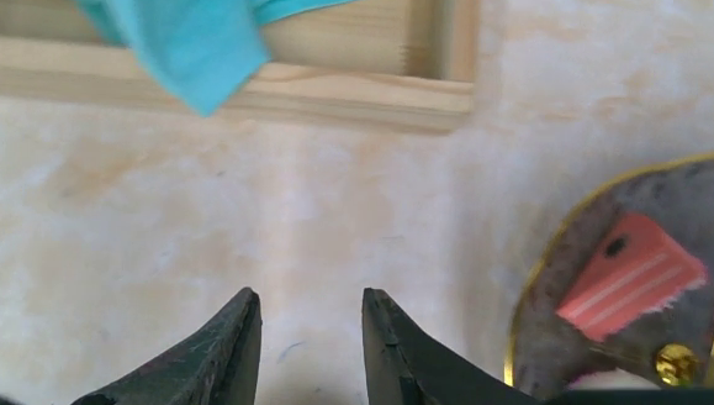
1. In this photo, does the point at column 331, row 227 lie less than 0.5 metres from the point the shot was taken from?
Yes.
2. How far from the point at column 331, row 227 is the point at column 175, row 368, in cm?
22.5 centimetres.
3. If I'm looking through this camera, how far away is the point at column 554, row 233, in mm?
324 millimetres.
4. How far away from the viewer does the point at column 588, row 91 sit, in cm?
34.0 centimetres.
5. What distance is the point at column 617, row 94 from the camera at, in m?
0.342 metres.
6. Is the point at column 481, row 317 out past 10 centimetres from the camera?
Yes.
